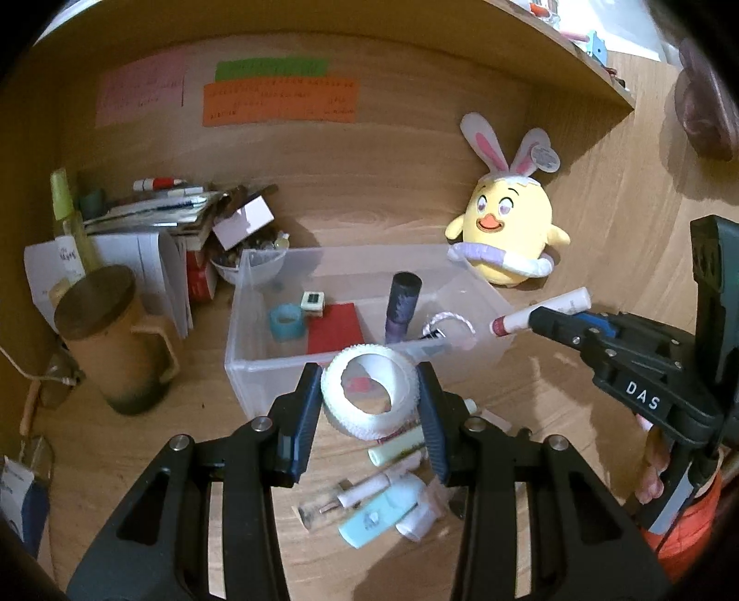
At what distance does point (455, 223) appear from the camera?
0.471 m

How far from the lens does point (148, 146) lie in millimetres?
252

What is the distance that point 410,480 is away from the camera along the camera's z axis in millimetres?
176

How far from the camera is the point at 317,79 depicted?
0.285 metres

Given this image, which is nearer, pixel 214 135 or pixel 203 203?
pixel 203 203

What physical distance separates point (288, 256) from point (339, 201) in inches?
5.88

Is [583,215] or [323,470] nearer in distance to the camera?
[323,470]

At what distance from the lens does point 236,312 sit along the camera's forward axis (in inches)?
8.31

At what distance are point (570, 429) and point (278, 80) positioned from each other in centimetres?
53.6

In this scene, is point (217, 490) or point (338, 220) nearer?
point (217, 490)

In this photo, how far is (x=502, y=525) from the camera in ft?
0.129

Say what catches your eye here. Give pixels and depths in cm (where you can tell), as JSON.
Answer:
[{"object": "dark cylinder", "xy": [401, 305], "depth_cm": 24.9}, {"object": "clear plastic bin", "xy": [370, 252]}, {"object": "lidded brown mug", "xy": [111, 337]}, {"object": "red card", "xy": [333, 328], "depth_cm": 29.5}, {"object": "teal roll", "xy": [286, 322], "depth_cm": 29.7}, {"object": "white tape roll", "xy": [370, 416]}]

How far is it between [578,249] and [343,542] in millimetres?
478

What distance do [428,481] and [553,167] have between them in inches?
18.27

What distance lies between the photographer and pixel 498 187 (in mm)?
366

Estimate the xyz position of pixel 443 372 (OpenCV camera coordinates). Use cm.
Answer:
(6.8, 6.8, 25.1)

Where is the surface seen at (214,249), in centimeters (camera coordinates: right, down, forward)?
(-19.2, -6.1, 31.1)

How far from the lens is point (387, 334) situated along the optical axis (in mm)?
278
